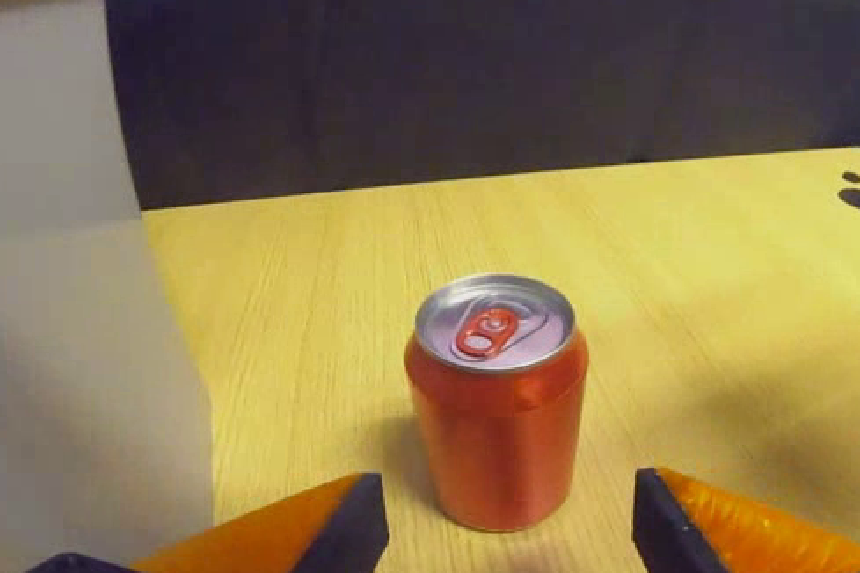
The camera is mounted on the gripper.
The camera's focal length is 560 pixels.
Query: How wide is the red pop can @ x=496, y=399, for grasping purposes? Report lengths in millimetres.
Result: Roughly 57 millimetres
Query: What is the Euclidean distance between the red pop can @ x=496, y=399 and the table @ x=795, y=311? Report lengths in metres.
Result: Roughly 0.278 metres
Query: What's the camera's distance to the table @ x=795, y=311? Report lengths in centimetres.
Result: Roughly 36.0 centimetres
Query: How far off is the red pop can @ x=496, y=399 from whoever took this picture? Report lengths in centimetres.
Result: Roughly 17.3 centimetres
